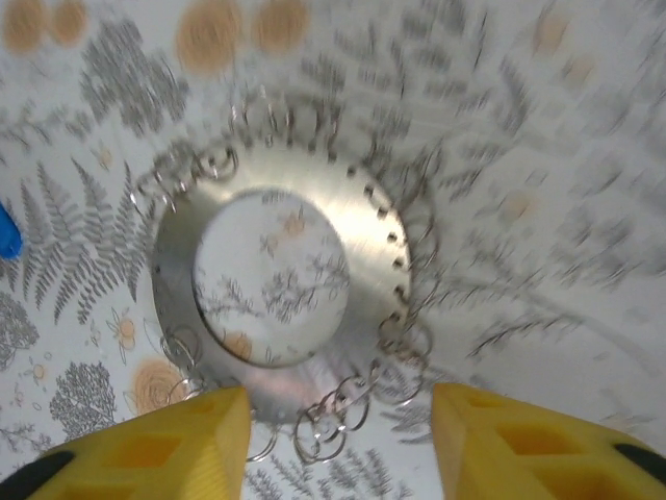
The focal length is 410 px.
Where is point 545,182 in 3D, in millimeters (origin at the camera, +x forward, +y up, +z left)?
(156, 26, -81)

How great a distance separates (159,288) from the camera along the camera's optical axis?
8.63 inches

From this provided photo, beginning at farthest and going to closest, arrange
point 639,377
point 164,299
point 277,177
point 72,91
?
1. point 72,91
2. point 164,299
3. point 277,177
4. point 639,377

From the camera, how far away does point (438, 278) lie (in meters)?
0.170

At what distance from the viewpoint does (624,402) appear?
5.81 inches

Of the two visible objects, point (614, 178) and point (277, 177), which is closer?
point (614, 178)

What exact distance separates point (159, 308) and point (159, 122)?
0.101 metres

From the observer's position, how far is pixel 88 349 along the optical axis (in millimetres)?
240

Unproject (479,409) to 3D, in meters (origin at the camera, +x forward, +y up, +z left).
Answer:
(0.075, -0.030, -0.027)

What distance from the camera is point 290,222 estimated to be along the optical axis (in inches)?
7.63

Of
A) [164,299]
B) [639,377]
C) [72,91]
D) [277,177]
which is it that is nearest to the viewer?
[639,377]

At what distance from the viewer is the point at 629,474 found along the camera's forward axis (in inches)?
2.21

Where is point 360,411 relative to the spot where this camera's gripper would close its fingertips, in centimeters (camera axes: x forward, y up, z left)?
(8.9, -3.7, -1.0)

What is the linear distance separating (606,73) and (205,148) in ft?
0.588

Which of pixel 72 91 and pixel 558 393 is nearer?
pixel 558 393

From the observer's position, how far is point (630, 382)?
14.7 centimetres

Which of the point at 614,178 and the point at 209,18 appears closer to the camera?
the point at 614,178

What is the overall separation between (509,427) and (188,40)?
0.750 feet

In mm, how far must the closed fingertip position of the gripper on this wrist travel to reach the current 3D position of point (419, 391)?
91

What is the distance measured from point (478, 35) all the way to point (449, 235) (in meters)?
0.082

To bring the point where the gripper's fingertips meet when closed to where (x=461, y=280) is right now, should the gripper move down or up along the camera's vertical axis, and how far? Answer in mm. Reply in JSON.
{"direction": "up", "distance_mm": 23}

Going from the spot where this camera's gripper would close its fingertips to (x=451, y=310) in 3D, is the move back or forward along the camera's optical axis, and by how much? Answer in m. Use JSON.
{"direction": "forward", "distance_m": 0.076}

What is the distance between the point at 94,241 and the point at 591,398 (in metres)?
0.261

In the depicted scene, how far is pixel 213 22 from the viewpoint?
208 mm

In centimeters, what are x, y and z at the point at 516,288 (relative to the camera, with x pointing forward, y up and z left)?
(16.0, -1.5, -7.1)

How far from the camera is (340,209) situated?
18.5 centimetres
